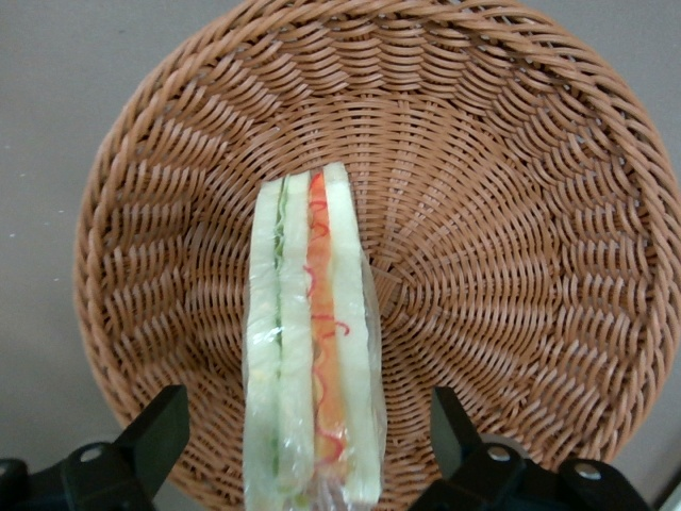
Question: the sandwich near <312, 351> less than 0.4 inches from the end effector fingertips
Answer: no

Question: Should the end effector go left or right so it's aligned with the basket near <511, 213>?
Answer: right

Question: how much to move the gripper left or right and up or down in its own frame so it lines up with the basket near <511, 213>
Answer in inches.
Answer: 4.1 to the right; 2.6 up

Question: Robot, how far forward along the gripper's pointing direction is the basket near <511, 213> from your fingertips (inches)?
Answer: 2.8

